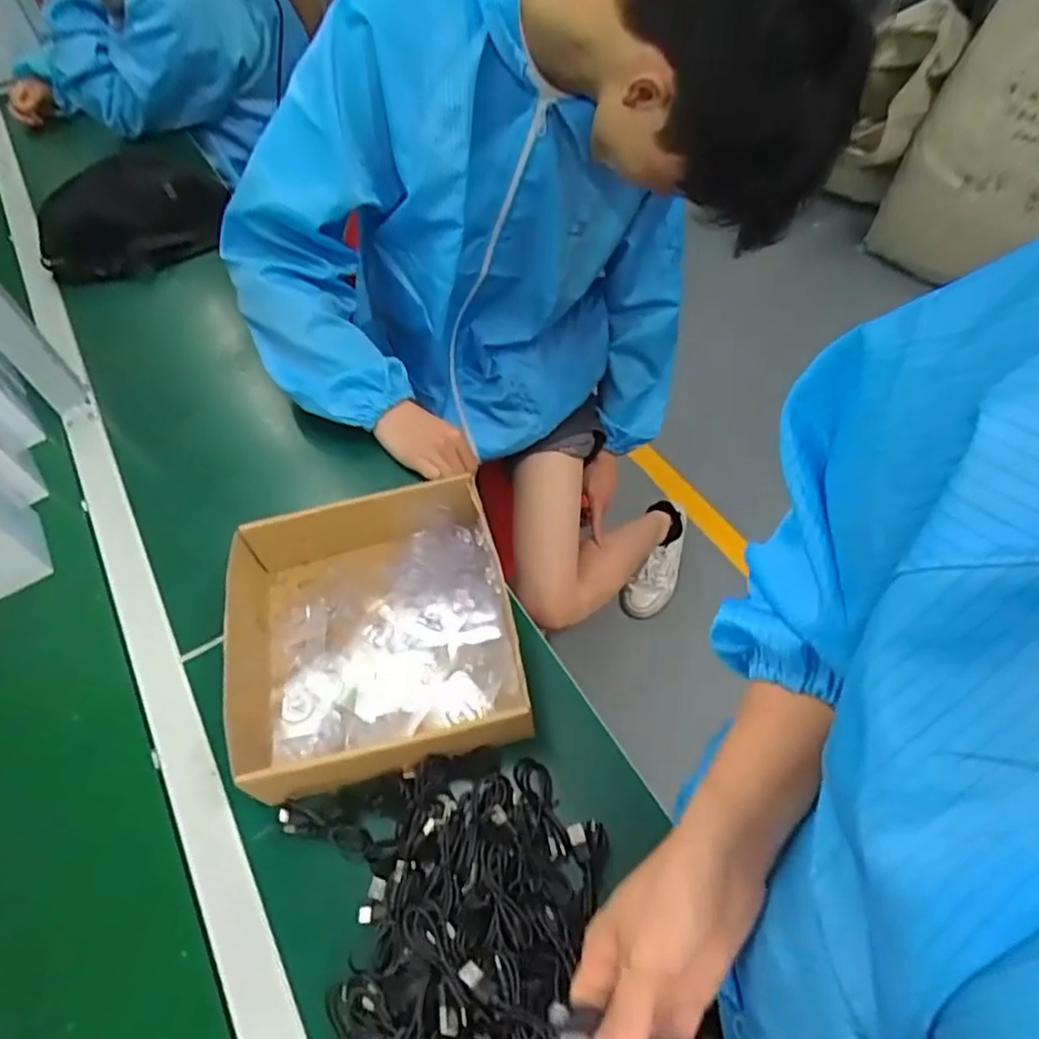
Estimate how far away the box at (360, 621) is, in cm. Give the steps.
Edges: (224, 687), (514, 619)
Physical size: about 26.6 cm
Size in the image = sqrt((514 - 224)^2 + (687 - 619)^2) = 298 px
Focal length: about 660 px
Depth = focal length * physical size / size in the image = 660 * 26.6 / 298 = 58.9 cm
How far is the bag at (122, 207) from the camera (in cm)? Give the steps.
Edges: (41, 261), (226, 188)
Physical size: about 28.9 cm
Size in the image = sqrt((226 - 41)^2 + (261 - 188)^2) = 199 px
Depth = focal length * physical size / size in the image = 660 * 28.9 / 199 = 95.8 cm
